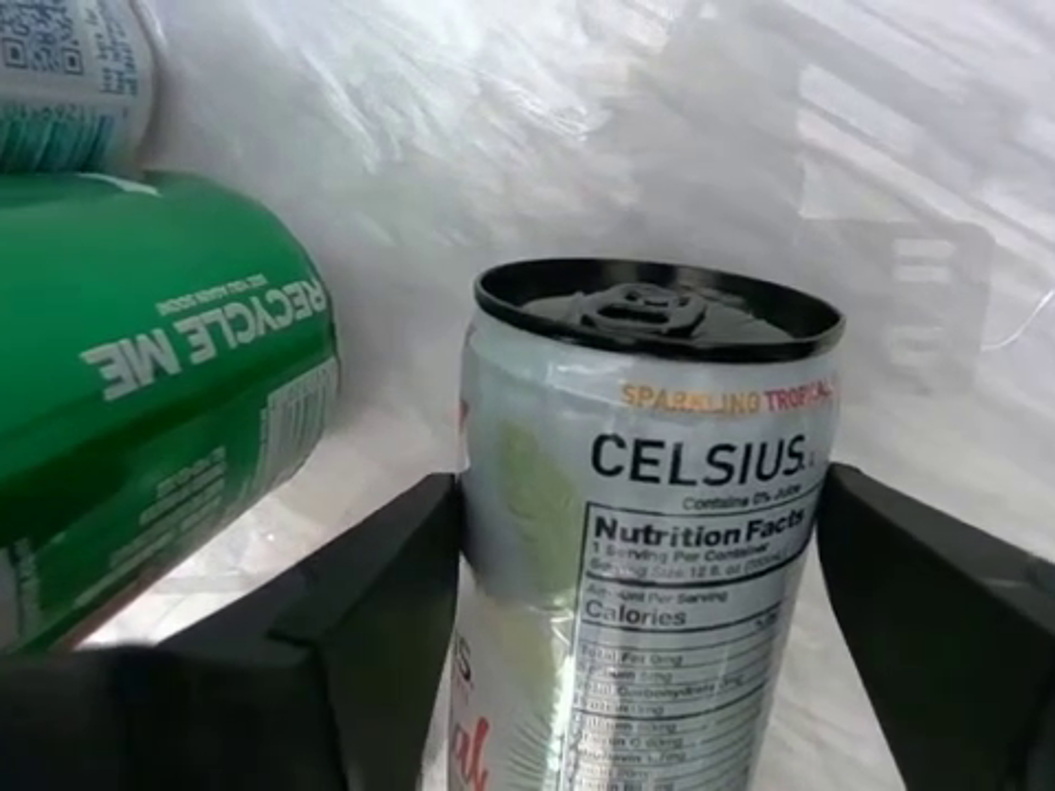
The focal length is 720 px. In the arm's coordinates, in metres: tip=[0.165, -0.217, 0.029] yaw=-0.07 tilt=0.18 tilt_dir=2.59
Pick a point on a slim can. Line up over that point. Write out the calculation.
Slim can: at (649, 376)
Going straight down, the gripper lands at: (639, 519)
Offset right in the picture ≈ 0.002 m
Offset up in the picture ≈ 0.027 m
Picture right, in the arm's axes = (cos(yaw), sin(yaw)) = (cos(-0.07), sin(-0.07)) = (0.998, -0.070)
Picture up, in the arm's axes = (-sin(yaw), cos(yaw)) = (0.070, 0.998)
Move = offset right * picture right + offset up * picture up = 0.002 * (0.998, -0.070) + 0.027 * (0.070, 0.998) = (0.004, 0.027) m
Target = tip + move = (0.165, -0.217) + (0.004, 0.027) = (0.169, -0.190) m
Length of the move = sqrt(0.004^2 + 0.027^2) = 0.027 m
Lined up already (within 0.02 m)? 0.027 >= 0.02, so no
